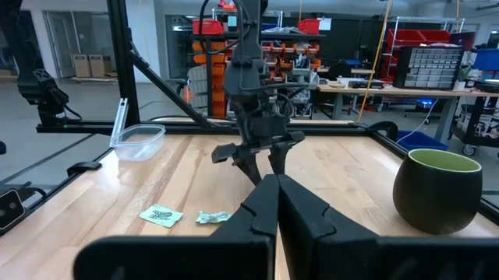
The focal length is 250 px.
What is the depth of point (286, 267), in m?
0.30
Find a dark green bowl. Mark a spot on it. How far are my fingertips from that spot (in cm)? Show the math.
Where the fingertips would meet: pixel (272, 183), depth ≈ 10.9 cm
Dark green bowl: pixel (437, 187), depth ≈ 33.1 cm
Forward = object depth - fingertip depth = 33.1 - 10.9 = 22.2 cm
Right of the fingertips ≈ 24.0 cm
Down from the fingertips ≈ 4.4 cm
Distance = sqrt(forward^2 + right^2 + down^2) = sqrt(22.2^2 + 24.0^2 + 4.4^2) = 33.0 cm
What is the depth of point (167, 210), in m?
0.40
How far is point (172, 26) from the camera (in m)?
4.58
